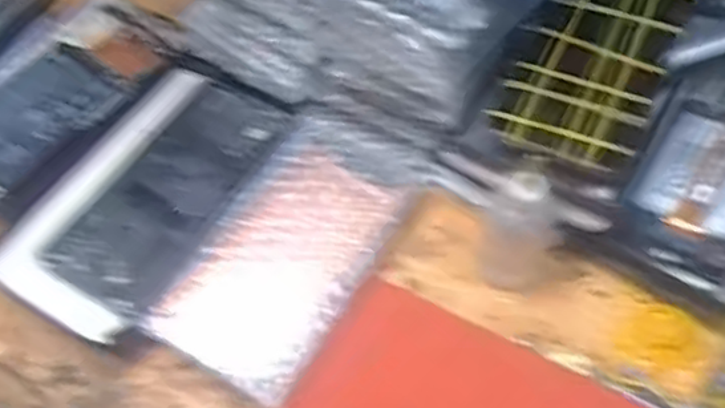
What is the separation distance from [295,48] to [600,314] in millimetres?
240

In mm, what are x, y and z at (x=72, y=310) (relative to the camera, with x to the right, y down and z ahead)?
(-157, 57, 445)

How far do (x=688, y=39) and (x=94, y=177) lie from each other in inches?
14.22

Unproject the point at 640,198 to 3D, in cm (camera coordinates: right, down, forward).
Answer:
(16.1, -0.4, 48.1)

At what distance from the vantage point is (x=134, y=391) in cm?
44.9

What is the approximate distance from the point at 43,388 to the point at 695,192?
14.93 inches

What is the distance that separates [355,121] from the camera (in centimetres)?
52.3

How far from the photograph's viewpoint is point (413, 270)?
48.8cm

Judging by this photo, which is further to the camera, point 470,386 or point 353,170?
point 353,170

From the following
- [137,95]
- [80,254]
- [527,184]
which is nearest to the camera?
[527,184]

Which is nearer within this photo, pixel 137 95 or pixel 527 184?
pixel 527 184

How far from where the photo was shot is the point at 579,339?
18.35 inches

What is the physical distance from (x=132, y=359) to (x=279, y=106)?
0.188 metres

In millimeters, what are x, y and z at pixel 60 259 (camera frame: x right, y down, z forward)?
(-172, 31, 467)

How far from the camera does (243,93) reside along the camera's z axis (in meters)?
0.542

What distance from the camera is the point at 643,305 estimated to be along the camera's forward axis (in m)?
0.471

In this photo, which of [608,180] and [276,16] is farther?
[276,16]

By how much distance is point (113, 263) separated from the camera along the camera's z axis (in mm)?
474

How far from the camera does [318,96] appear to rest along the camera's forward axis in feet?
1.732

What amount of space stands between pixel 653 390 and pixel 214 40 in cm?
33.9

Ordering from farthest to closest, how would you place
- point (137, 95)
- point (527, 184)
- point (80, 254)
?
1. point (137, 95)
2. point (80, 254)
3. point (527, 184)

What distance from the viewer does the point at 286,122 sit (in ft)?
1.764

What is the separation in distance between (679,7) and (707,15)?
0.017m
